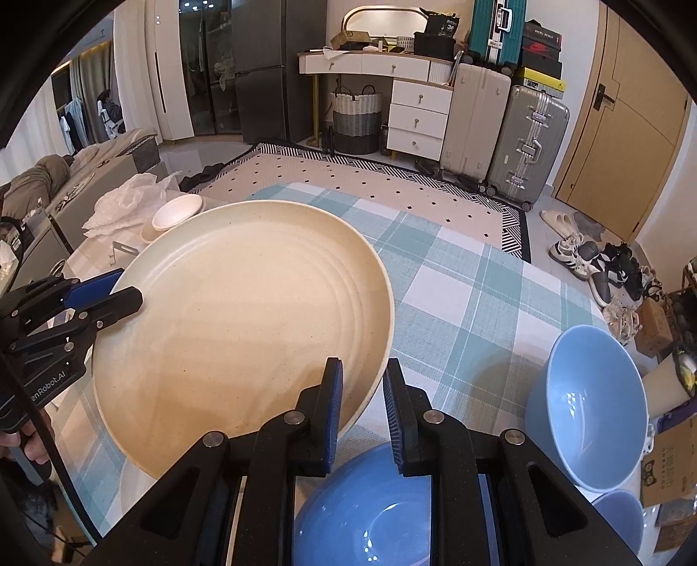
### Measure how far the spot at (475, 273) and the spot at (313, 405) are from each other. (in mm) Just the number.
371

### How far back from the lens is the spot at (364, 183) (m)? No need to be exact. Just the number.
1.54

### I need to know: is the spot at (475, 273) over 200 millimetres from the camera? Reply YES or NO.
YES

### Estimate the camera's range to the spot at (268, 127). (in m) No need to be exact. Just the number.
1.83

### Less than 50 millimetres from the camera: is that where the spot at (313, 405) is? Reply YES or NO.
NO

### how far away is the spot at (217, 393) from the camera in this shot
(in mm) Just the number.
147

